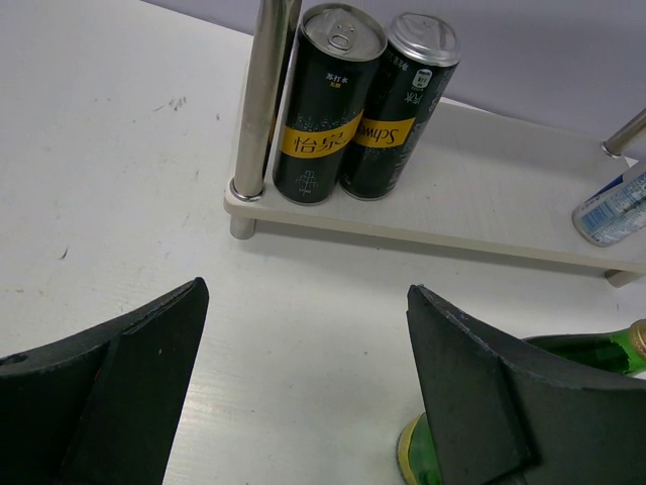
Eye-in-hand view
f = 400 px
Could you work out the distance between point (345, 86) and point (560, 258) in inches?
~12.0 inches
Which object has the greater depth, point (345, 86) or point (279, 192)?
Point (279, 192) is the farther one.
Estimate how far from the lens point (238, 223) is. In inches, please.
Roughly 14.4 inches.
